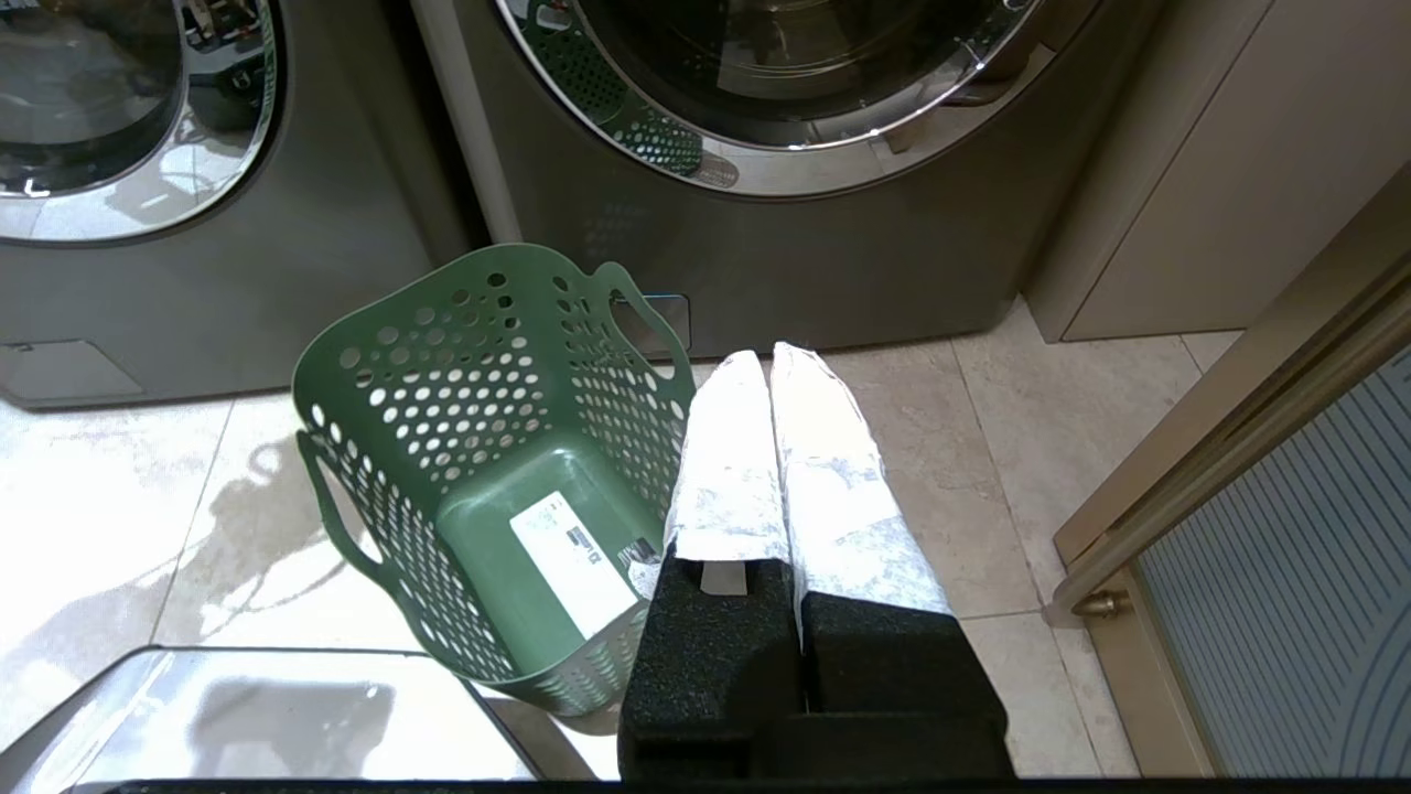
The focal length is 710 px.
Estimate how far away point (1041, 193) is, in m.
0.77
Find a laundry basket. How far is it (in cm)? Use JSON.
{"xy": [492, 415], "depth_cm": 80.5}
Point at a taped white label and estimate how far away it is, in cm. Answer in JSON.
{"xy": [590, 588], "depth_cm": 78.5}
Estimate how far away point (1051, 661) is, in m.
0.74
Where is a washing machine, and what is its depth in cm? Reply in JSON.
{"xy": [233, 196], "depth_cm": 68.7}
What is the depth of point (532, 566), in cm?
80.3
